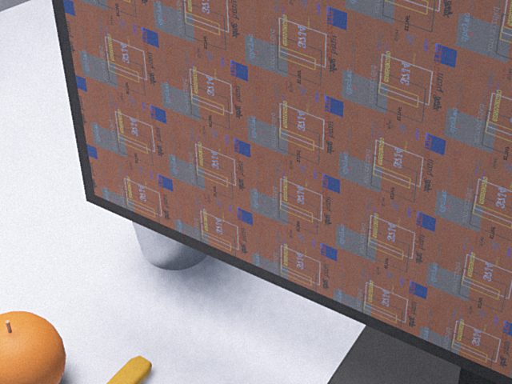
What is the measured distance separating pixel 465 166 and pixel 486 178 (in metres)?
0.012

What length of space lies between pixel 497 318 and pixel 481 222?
6.9cm

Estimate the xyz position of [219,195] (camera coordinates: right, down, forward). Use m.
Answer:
(-0.021, 0.002, 0.724)

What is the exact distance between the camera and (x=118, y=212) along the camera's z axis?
2.605 feet

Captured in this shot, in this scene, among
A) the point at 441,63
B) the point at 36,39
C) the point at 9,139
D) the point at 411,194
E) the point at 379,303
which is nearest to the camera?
the point at 441,63

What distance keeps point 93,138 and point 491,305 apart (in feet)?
0.856

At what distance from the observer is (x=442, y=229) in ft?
2.100

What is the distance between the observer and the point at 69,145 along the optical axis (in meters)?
0.966

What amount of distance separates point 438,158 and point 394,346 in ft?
0.776

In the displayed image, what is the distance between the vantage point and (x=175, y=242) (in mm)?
847

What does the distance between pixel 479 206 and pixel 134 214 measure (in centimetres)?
25.5

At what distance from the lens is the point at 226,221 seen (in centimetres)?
73.7

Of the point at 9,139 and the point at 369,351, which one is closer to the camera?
the point at 369,351

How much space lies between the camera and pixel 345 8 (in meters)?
0.576

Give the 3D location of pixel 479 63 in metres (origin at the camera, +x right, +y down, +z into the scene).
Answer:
(0.100, -0.057, 0.555)

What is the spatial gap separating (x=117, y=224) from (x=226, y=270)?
0.305 feet

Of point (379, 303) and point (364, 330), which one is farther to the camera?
point (364, 330)

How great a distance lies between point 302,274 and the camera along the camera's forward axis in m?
0.731

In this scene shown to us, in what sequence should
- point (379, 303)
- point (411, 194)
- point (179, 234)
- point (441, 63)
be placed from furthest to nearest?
1. point (179, 234)
2. point (379, 303)
3. point (411, 194)
4. point (441, 63)

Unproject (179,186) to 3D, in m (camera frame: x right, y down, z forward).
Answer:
(-0.046, -0.003, 0.739)

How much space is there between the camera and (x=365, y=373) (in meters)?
0.799

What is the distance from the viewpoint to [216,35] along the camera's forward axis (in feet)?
2.084
